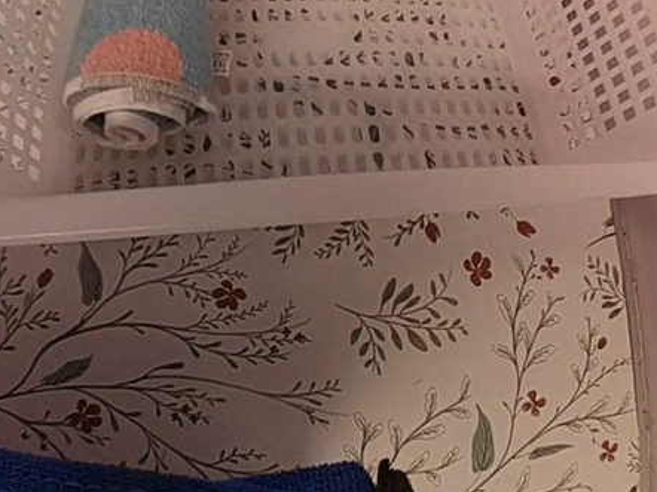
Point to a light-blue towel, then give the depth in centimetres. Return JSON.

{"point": [141, 12], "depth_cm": 19.2}

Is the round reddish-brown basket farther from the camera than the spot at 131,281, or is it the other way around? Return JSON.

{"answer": null}

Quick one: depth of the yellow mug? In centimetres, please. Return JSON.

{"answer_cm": null}

